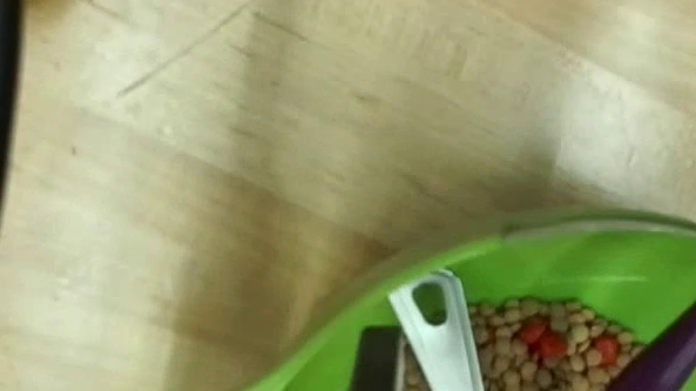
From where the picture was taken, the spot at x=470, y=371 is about 23.4 cm away.
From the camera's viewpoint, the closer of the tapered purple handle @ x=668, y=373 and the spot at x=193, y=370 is the tapered purple handle @ x=668, y=373.
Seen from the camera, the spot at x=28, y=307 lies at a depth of 26.8 cm.
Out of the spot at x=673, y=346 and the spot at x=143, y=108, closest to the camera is the spot at x=673, y=346.
